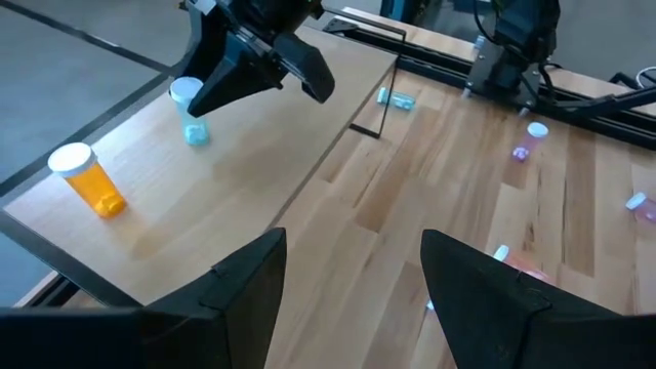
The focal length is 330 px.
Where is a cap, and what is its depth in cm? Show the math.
Location: (188, 85)
Opposite edges: (169, 90), (199, 90)
Size in the image = 199 - 169 = 30 px
Actual size: about 2.4 cm
Distance = focal length * actual size / size in the image = 330 * 2.4 / 30 = 26.4 cm
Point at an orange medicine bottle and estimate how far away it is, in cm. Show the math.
Location: (74, 164)
Opposite edges: (60, 148), (122, 209)
Size in the image = sqrt((122 - 60)^2 + (209 - 148)^2) = 87 px
Actual size: about 6.4 cm
Distance = focal length * actual size / size in the image = 330 * 6.4 / 87 = 24.3 cm
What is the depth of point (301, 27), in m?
0.467
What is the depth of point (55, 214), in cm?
26.6
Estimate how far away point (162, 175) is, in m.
0.295
